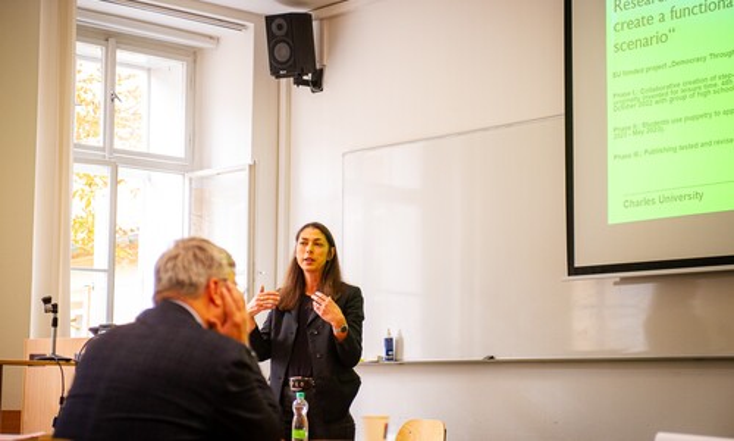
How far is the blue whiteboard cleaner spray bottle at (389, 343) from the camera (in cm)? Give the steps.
Edges: (388, 328), (389, 361)
Real span ≈ 20.6 cm
Span in the image = sqrt((389 - 388)^2 + (361 - 328)^2) = 33 px
Focal length ≈ 1080 px
Distance from the camera = focal length * real span / span in the image = 1080 * 20.6 / 33 = 674.2 cm
